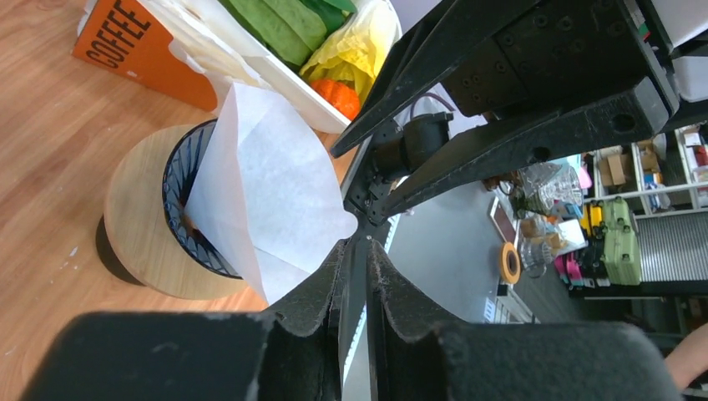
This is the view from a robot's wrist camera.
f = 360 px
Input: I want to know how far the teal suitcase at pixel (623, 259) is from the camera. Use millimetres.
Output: 3455 millimetres.
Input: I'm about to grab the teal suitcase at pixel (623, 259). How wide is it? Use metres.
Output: That'd be about 0.348 metres.
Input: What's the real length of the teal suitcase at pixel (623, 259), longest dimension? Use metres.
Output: 0.554 metres.
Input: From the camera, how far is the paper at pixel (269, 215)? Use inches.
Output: Somewhere near 7.6 inches.
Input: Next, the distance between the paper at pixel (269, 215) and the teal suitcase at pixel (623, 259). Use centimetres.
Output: Around 419.8 centimetres.
